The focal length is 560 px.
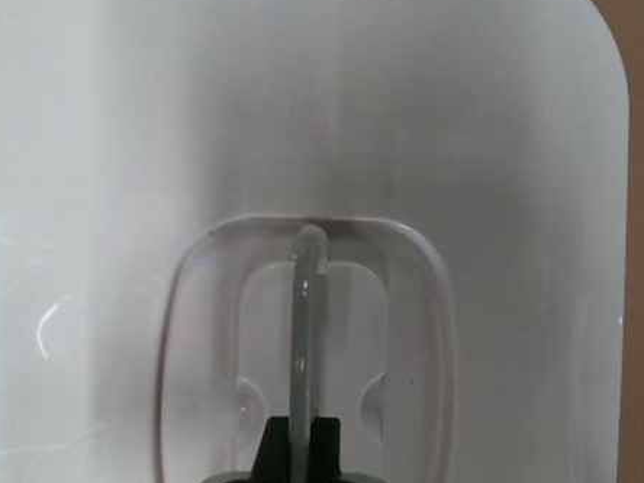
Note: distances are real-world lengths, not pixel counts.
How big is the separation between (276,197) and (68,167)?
0.068 meters

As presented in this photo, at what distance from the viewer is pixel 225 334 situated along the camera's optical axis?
193 millimetres

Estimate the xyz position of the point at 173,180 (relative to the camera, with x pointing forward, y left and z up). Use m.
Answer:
(0.193, 0.051, 0.021)

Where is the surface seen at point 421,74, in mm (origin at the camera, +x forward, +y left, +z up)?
(202, -36, 60)

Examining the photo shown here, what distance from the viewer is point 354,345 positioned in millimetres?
203

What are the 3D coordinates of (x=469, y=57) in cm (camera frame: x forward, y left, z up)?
(20.3, -5.4, 6.7)

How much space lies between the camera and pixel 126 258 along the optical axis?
189 millimetres

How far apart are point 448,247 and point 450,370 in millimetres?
46

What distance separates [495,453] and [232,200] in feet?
0.435

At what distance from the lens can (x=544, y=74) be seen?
204 mm

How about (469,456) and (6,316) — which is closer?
(6,316)

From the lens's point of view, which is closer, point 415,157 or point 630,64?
point 415,157

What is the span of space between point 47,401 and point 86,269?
4.3 centimetres

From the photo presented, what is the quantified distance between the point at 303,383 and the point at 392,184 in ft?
0.264

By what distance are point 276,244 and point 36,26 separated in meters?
0.103

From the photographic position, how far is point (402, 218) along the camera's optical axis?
20.7 centimetres

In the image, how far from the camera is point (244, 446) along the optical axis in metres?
0.190

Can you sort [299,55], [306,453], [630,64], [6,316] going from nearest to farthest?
[306,453], [6,316], [299,55], [630,64]

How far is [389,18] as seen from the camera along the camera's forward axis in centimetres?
20.0

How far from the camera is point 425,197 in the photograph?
20.6cm

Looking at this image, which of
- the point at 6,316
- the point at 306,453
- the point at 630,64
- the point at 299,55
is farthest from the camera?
the point at 630,64

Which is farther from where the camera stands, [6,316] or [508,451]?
[508,451]

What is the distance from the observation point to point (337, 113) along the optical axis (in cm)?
20.1
